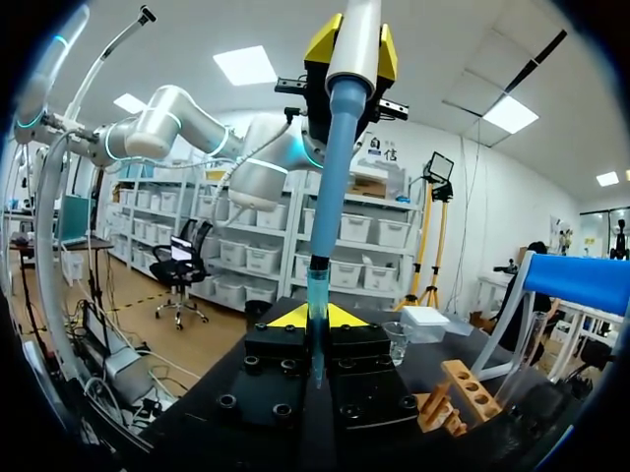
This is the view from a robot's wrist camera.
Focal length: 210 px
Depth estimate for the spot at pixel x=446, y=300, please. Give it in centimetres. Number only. 215.2
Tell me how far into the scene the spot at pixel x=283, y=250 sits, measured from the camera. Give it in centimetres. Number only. 188.6
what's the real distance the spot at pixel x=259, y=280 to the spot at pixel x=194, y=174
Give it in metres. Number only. 1.517
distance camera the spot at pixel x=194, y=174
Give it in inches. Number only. 85.2
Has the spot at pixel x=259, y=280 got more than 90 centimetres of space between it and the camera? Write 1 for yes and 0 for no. 1
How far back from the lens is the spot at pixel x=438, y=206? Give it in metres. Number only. 2.208
